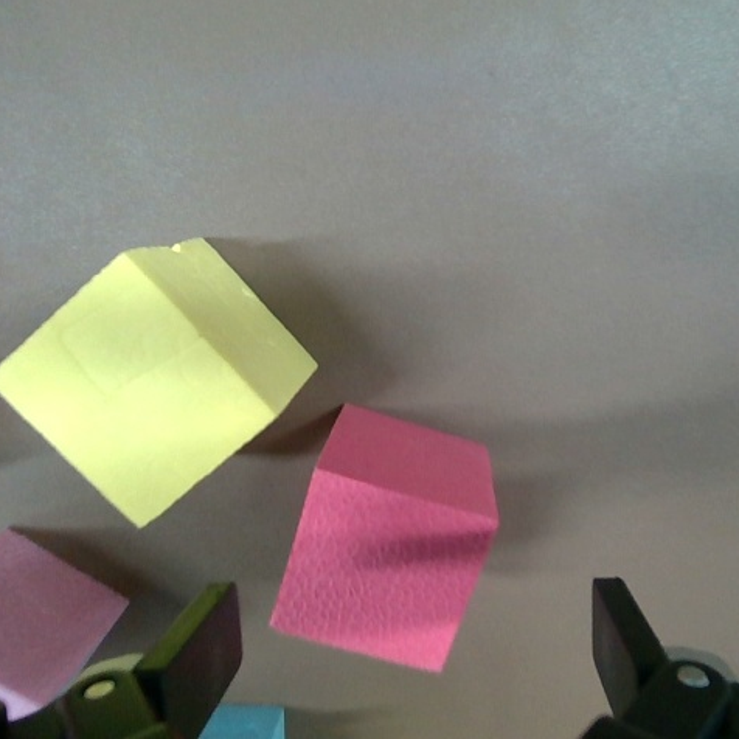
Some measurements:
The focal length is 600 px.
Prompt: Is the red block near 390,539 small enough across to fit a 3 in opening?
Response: Yep

